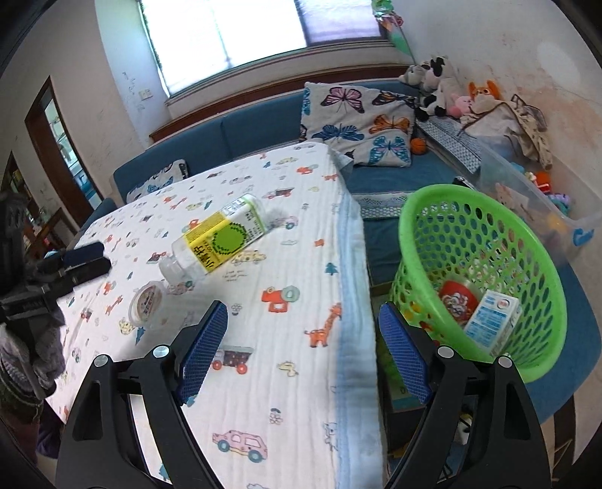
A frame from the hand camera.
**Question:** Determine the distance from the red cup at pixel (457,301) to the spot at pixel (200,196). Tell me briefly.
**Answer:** I get 54.4 cm.

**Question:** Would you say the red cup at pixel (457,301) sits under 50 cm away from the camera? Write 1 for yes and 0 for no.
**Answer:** 1

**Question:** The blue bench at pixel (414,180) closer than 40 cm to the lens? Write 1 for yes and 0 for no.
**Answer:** 0

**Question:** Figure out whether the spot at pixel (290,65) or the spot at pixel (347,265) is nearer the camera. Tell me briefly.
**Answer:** The spot at pixel (347,265) is nearer the lens.

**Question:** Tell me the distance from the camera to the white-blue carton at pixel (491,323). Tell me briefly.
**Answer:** That's 22.4 cm.

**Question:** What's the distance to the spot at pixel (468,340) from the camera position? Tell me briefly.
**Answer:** 12.6 cm from the camera.

